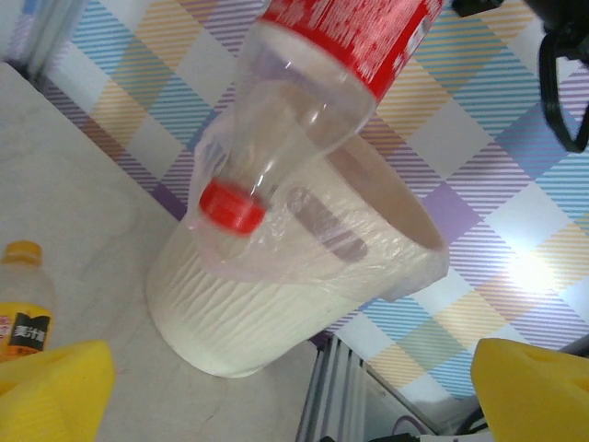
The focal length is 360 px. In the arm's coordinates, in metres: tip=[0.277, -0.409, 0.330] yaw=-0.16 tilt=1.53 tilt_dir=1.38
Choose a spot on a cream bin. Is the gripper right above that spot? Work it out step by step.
Cream bin: at (276, 304)
Going straight down, the gripper lands: below the picture
Error right in the picture: about 0.100 m
Error up in the picture: about 0.216 m
Picture right, in the arm's axes = (cos(yaw), sin(yaw)) = (cos(-0.16), sin(-0.16)) = (0.987, -0.159)
Picture up, in the arm's axes = (-sin(yaw), cos(yaw)) = (0.159, 0.987)
Move = error right * picture right + error up * picture up = 0.100 * (0.987, -0.159) + 0.216 * (0.159, 0.987) = (0.133, 0.197) m
New position = tip + move = (0.277, -0.409) + (0.133, 0.197) = (0.410, -0.212) m
Length of the move = sqrt(0.133^2 + 0.197^2) = 0.238 m
Lined up (within 0.02 m)? 0.238 >= 0.02, so no
